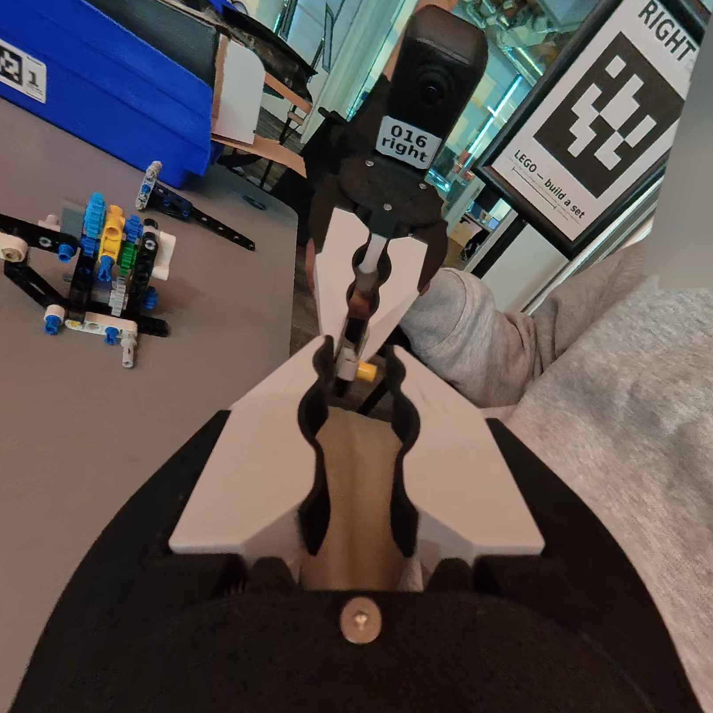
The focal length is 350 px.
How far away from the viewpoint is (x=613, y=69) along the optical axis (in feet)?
1.757

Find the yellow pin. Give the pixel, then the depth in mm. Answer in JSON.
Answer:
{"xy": [366, 371], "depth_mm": 161}

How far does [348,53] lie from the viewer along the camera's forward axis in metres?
5.165

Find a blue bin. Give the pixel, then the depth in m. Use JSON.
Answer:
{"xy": [82, 71], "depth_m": 0.322}

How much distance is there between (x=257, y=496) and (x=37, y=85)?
0.442 metres

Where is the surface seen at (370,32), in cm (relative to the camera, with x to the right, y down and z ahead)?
(19.9, -433.7, 508.0)

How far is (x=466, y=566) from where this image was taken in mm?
57

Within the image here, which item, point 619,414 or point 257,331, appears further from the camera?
point 257,331

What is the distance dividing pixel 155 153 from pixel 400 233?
0.284 meters

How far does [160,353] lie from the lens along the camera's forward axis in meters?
0.211

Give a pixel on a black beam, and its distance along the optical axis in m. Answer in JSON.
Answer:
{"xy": [201, 217], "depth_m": 0.353}

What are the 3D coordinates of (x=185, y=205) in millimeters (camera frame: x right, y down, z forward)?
(-156, -136, 340)

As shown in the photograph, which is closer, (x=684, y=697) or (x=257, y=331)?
(x=684, y=697)

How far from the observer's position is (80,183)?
299 mm

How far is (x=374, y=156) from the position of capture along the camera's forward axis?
0.843 ft

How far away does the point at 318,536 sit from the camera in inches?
2.78

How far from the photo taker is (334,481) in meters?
0.213

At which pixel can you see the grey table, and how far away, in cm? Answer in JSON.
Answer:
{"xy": [82, 459], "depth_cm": 14.6}

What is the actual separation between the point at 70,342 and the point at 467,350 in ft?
1.000

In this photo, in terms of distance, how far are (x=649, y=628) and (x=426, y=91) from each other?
0.792ft

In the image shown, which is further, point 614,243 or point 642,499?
point 614,243
